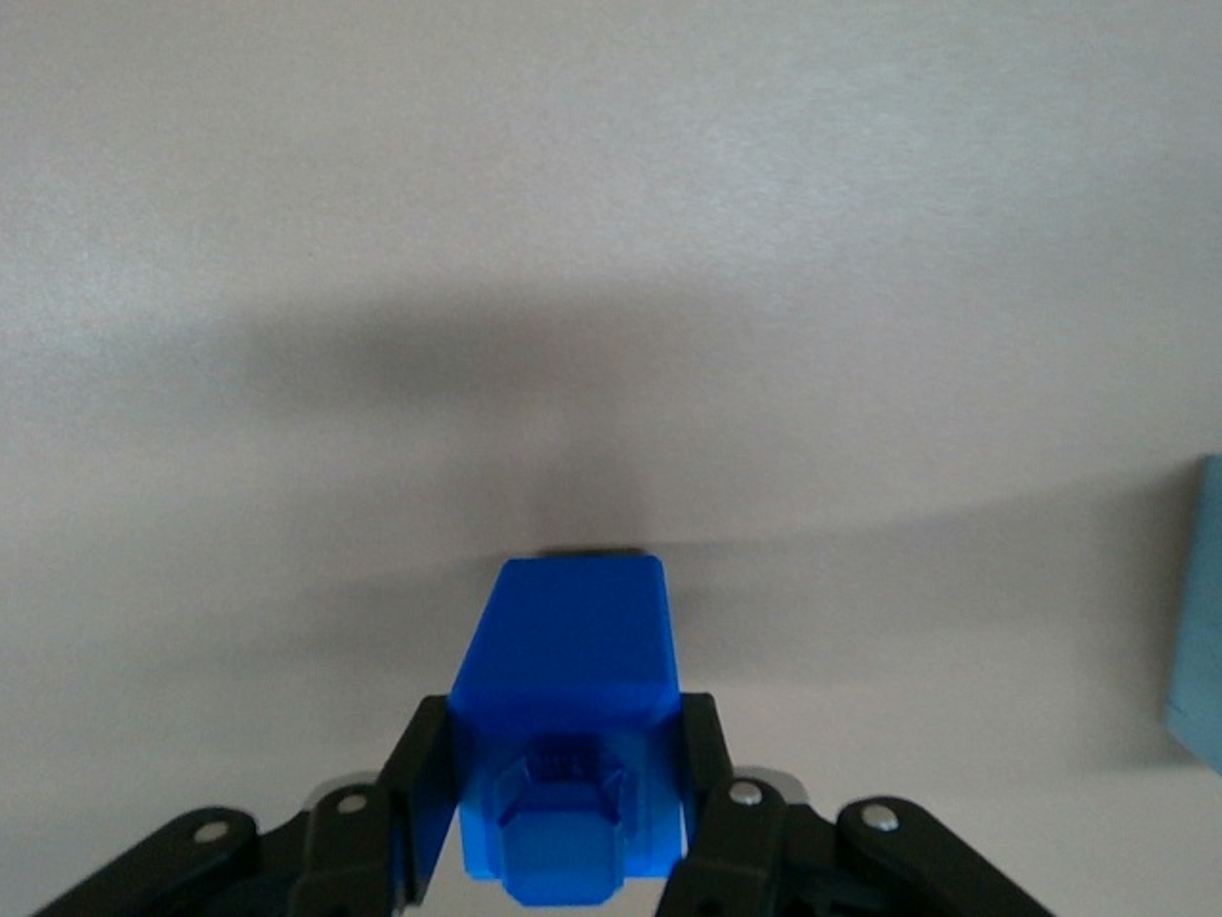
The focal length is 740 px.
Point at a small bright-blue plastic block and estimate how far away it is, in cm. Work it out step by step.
Location: (566, 688)
Endpoints: (454, 734), (677, 726)
Size in the image = sqrt((677 - 454)^2 + (734 - 726)^2) = 223 px
True size: about 4.2 cm
Depth = focal length * true size / size in the image = 740 * 4.2 / 223 = 13.9 cm
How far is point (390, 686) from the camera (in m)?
0.231
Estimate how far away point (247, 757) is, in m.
0.238
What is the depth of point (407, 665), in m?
0.229
